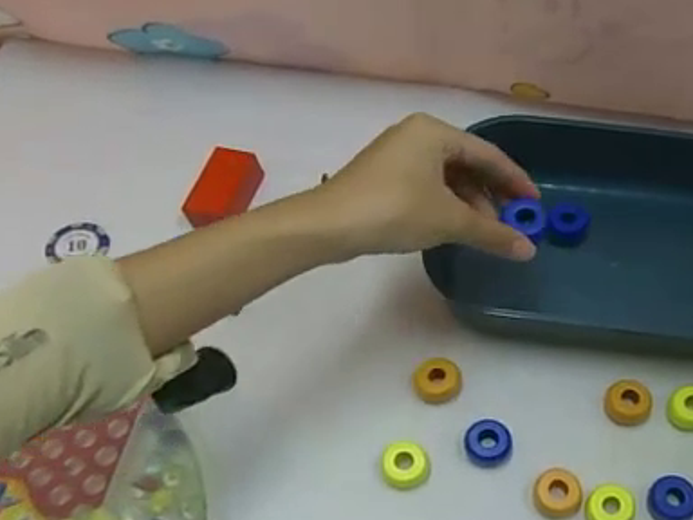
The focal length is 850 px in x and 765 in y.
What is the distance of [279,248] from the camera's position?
37.5 cm

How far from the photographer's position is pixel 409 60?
629 millimetres

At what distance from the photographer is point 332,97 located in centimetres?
68.6

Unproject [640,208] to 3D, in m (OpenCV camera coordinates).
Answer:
(0.201, -0.039, 0.562)

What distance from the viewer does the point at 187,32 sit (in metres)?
0.667

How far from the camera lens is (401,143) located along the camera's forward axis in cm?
41.4

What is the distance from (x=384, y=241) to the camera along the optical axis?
393 millimetres

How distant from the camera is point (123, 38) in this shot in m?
0.683

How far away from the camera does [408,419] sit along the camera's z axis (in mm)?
529

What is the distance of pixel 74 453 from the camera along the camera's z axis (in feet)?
1.769
